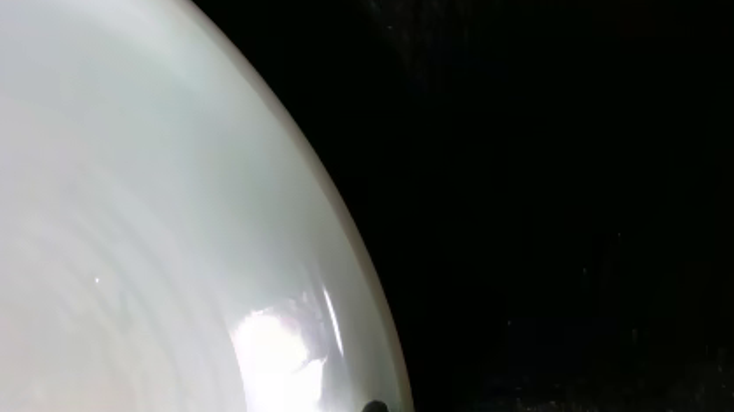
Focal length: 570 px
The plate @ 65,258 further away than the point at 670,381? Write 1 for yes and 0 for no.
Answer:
1
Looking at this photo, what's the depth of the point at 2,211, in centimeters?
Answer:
11.4 cm.
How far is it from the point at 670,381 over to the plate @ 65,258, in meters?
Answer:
0.113 m.
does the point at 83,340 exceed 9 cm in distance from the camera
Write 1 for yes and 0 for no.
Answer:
1
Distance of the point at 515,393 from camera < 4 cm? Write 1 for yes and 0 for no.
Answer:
0
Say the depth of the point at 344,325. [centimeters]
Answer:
9.9 cm.
